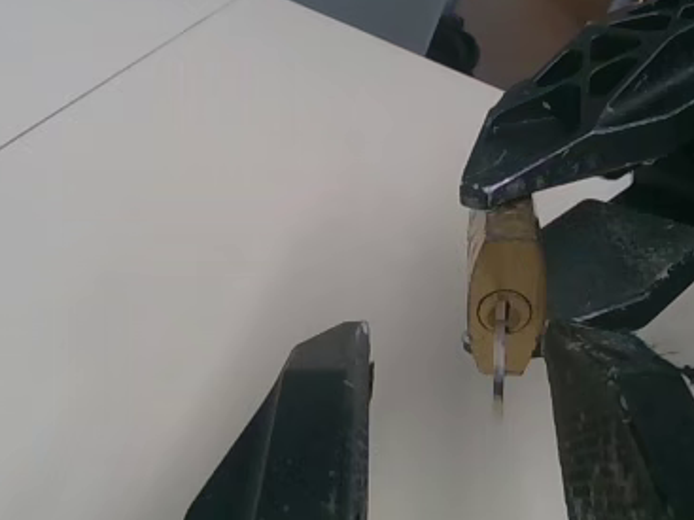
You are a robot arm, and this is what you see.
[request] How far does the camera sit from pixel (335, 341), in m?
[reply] About 0.099 meters.
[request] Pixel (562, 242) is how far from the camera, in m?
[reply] About 0.151 meters.
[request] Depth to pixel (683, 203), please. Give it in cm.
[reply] About 15.4 centimeters.
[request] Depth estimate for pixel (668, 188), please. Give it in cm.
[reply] About 15.5 centimeters.
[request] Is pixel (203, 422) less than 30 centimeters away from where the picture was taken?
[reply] Yep.
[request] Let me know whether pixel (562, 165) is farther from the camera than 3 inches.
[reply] Yep.
